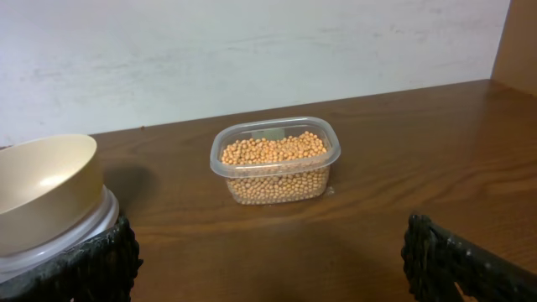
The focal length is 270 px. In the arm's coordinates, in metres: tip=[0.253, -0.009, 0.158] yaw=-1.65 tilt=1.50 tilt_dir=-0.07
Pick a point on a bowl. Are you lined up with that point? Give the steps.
Bowl: at (51, 174)
Where the gripper would land if it went straight down: below the image
Offset right in the image ~ -0.314 m
Offset up in the image ~ 0.243 m
Image right, in the arm's axes = (cos(yaw), sin(yaw)) = (cos(-1.65), sin(-1.65)) = (-0.079, -0.997)
Image up, in the arm's axes = (-sin(yaw), cos(yaw)) = (0.997, -0.079)
Move = offset right * image right + offset up * image up = -0.314 * (-0.079, -0.997) + 0.243 * (0.997, -0.079) = (0.267, 0.294) m
New position = tip + move = (0.253, -0.009) + (0.267, 0.294) = (0.520, 0.285) m
Distance to move = sqrt(0.267**2 + 0.294**2) = 0.397 m
Lined up (within 0.02 m)? 0.397 >= 0.02, so no
